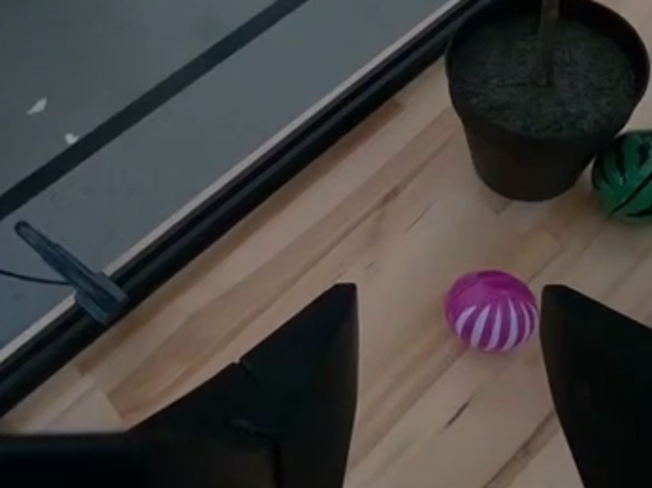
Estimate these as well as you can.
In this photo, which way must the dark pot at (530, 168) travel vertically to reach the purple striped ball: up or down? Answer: down
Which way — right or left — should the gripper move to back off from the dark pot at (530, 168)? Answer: left
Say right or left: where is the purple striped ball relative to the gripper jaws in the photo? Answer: right
